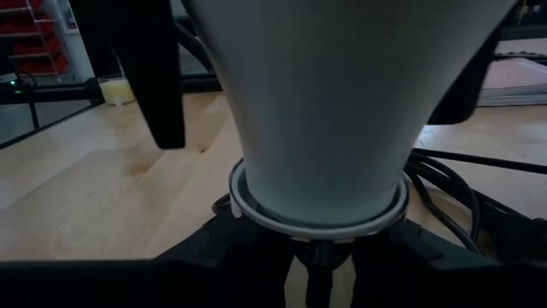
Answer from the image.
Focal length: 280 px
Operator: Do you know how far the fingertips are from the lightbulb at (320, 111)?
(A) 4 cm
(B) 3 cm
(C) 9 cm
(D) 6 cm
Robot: D
